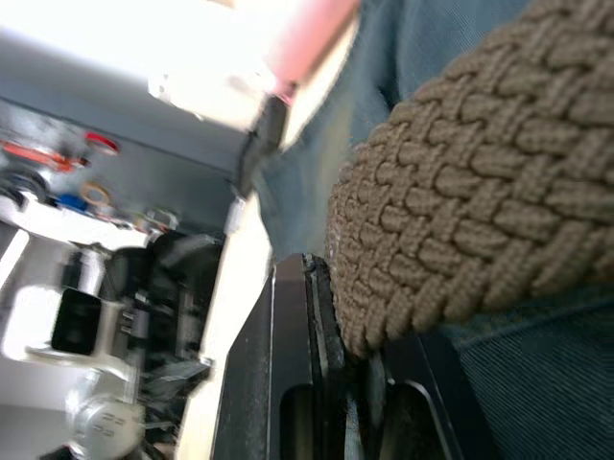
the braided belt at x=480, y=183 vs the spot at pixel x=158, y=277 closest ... The braided belt at x=480, y=183.
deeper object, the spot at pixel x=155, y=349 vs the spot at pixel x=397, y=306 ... The spot at pixel x=155, y=349.
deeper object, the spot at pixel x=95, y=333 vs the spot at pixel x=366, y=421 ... The spot at pixel x=95, y=333.
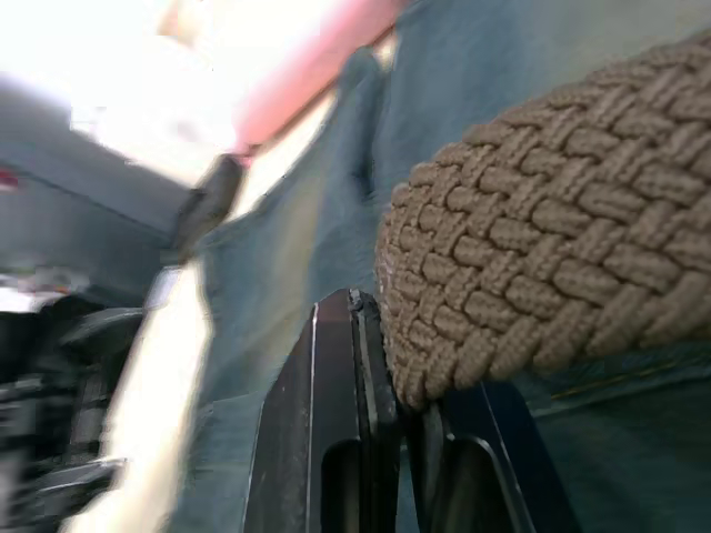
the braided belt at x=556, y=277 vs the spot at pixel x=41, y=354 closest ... The braided belt at x=556, y=277.
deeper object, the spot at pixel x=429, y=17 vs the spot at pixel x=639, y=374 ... The spot at pixel x=429, y=17.
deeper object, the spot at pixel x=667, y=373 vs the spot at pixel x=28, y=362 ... The spot at pixel x=28, y=362.
